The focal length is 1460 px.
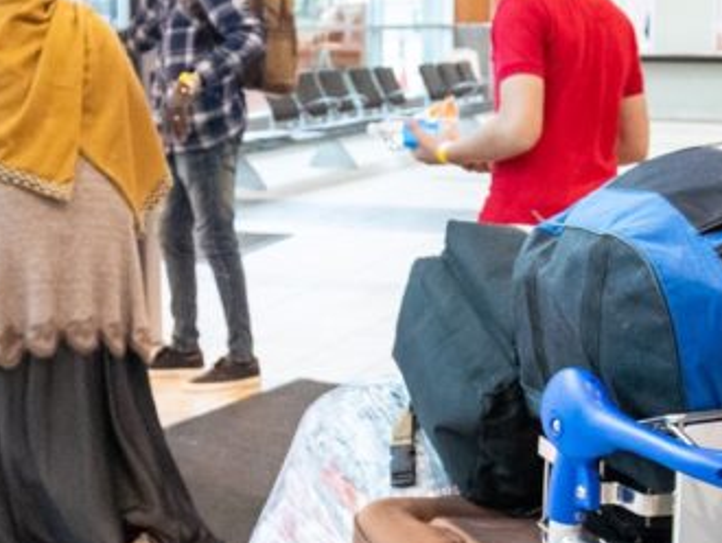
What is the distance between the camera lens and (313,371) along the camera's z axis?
555cm

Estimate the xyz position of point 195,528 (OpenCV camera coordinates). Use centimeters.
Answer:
(-37, 57, 329)

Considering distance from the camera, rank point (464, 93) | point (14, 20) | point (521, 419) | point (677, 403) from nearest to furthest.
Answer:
1. point (677, 403)
2. point (521, 419)
3. point (14, 20)
4. point (464, 93)

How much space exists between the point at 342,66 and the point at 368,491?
12582 mm

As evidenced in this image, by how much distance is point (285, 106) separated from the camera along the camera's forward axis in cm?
1207

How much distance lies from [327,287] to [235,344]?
2047 mm

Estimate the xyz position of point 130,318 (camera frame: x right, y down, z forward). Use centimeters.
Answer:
(-50, 10, 320)

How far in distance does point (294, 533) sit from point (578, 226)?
845mm

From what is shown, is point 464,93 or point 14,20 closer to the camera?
point 14,20

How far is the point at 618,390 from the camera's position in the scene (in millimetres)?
1352

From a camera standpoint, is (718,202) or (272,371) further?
(272,371)

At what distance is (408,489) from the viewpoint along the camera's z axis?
186cm

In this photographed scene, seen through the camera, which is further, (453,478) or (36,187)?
(36,187)

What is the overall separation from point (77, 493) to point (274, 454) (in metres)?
1.30

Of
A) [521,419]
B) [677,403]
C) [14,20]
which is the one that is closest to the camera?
[677,403]

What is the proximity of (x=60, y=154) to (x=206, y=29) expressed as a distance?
2.18 meters

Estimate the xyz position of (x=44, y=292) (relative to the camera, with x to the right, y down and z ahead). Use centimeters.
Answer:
(-66, 4, 308)

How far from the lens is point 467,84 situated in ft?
51.9

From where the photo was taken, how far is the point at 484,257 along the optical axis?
1750mm

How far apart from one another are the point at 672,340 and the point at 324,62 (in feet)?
43.0

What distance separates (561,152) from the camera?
283 cm

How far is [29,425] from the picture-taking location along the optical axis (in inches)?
123

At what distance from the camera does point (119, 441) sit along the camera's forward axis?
3.23 metres
